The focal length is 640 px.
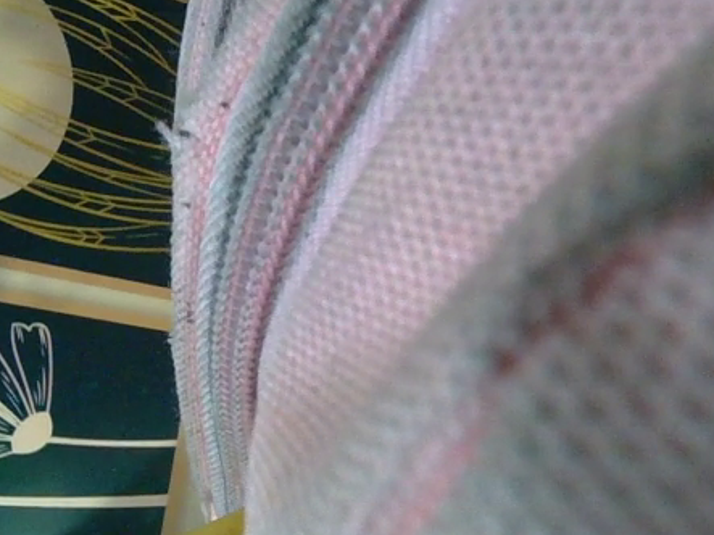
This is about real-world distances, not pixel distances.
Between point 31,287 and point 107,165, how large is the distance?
141 millimetres

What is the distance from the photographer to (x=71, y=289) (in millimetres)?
584

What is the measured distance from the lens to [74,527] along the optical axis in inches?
21.82

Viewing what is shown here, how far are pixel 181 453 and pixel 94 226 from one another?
239 mm

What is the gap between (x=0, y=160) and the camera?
572 mm

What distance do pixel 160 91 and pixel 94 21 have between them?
0.093m

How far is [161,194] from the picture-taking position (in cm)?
63.6

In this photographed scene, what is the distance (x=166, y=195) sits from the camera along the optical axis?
0.639 metres

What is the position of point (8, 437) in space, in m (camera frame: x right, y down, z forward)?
(-0.314, 0.154, 0.541)

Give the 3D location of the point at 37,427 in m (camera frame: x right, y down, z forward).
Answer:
(-0.293, 0.147, 0.553)

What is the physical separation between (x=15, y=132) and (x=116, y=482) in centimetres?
34.7

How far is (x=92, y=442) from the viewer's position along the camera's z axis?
572 millimetres

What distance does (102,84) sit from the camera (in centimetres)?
62.5

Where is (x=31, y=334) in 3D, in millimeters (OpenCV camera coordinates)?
(-302, 62, 562)

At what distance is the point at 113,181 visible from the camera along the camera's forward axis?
0.617m

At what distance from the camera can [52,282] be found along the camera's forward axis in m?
0.577

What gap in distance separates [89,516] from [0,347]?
0.177m

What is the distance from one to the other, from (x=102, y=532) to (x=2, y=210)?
31.6 centimetres
